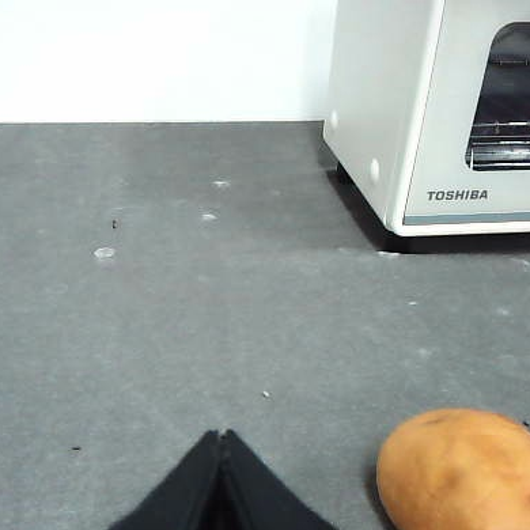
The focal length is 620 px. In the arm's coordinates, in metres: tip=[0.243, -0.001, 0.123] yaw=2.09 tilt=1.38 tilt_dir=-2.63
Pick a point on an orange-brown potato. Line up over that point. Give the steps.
Orange-brown potato: at (495, 502)
Where the gripper would land: below the image
Offset right in the image ~ 0.087 m
Offset up in the image ~ 0.047 m
Image right, in the arm's axes = (cos(yaw), sin(yaw)) = (cos(2.09), sin(2.09)) = (-0.496, 0.868)
Image up, in the arm's axes = (-sin(yaw), cos(yaw)) = (-0.868, -0.496)
Move = offset right * image right + offset up * image up = 0.087 * (-0.496, 0.868) + 0.047 * (-0.868, -0.496) = (-0.084, 0.052) m
Target = tip + move = (0.243, -0.001) + (-0.084, 0.052) = (0.159, 0.051) m
Length of the move = sqrt((-0.084)**2 + 0.052**2) = 0.099 m
Already lined up (within 0.02 m)? 0.099 >= 0.02, so no
